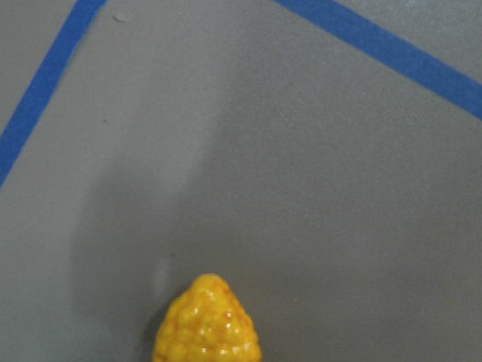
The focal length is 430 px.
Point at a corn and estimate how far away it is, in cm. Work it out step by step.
Position in the image: (205, 333)
Opposite edges: (163, 322), (252, 322)
Span in pixels = 252 − 163 = 89 px
Real span ≈ 3.0 cm
Distance from the camera = focal length × real span ÷ span in pixels = 430 × 3.0 ÷ 89 = 14.5 cm
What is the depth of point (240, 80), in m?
0.154
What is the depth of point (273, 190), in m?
0.155
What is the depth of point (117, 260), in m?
0.163
